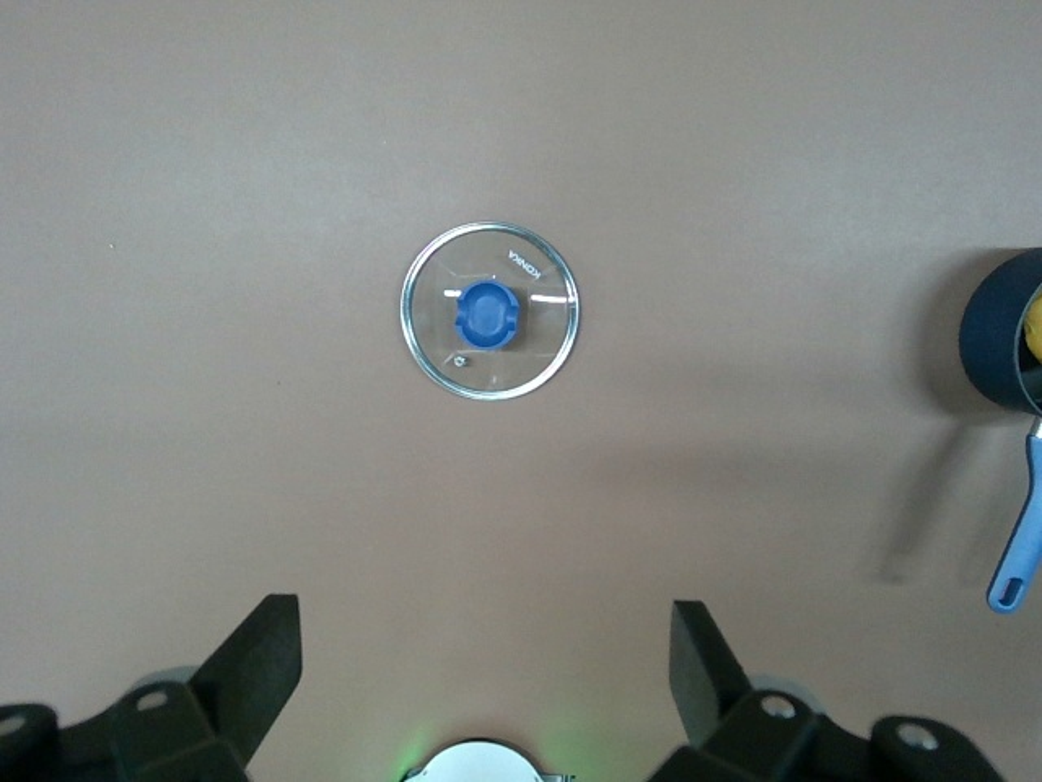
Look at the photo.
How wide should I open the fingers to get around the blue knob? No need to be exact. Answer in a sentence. It's about 0.05 meters across.
